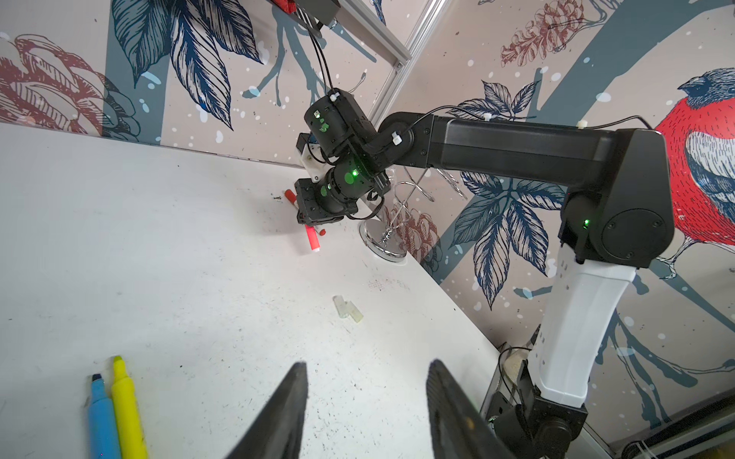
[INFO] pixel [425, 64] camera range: 78.1 centimetres
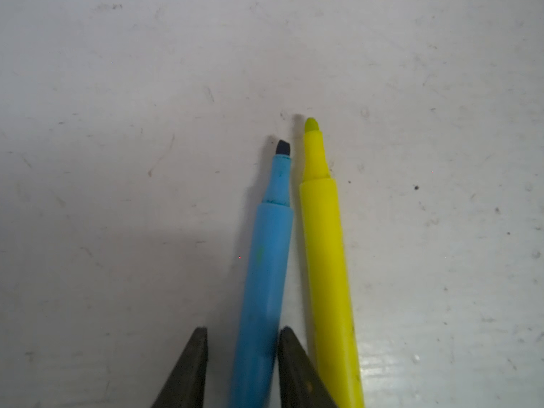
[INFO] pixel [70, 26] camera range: 9.5 centimetres
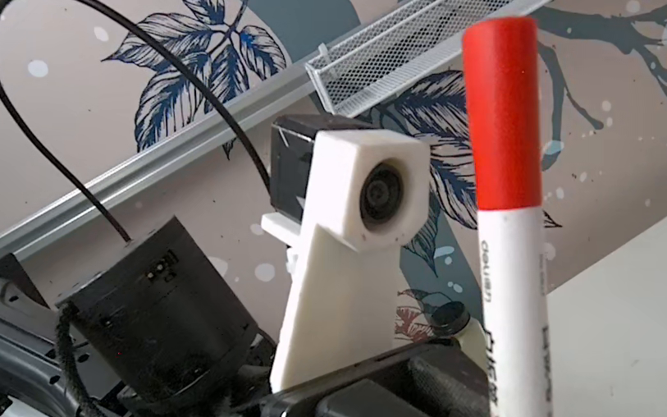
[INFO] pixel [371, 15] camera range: 66.4 centimetres
